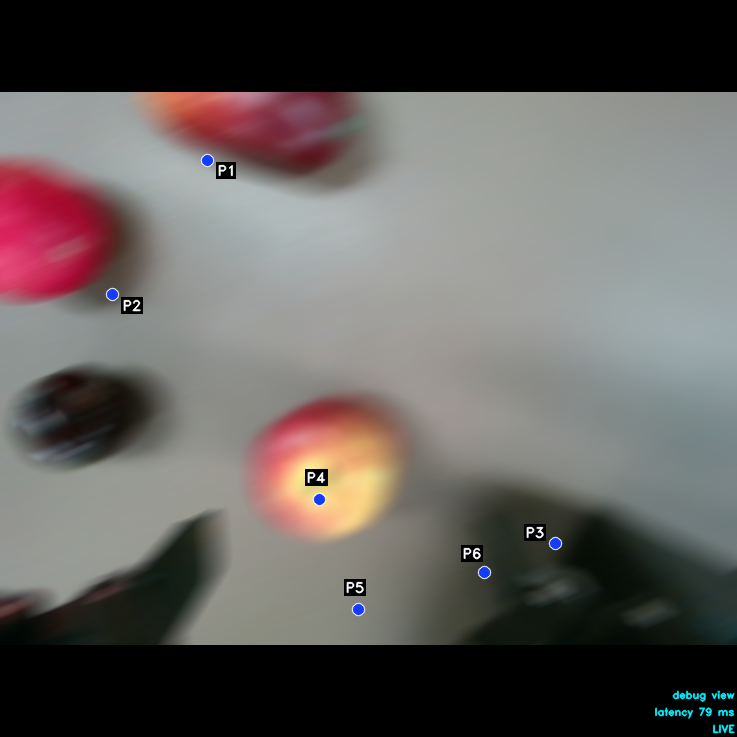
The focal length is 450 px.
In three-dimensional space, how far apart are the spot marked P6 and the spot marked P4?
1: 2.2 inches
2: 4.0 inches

2

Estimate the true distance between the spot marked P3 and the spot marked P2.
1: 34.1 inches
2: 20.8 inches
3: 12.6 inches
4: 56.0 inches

3

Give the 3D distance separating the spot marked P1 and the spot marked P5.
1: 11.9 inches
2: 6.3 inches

1

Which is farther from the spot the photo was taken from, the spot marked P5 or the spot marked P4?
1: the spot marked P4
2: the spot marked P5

2

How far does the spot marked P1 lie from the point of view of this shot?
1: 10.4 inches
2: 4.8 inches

1

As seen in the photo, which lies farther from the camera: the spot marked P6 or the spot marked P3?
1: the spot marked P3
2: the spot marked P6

1

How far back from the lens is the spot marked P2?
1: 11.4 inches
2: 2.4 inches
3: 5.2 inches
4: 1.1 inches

1

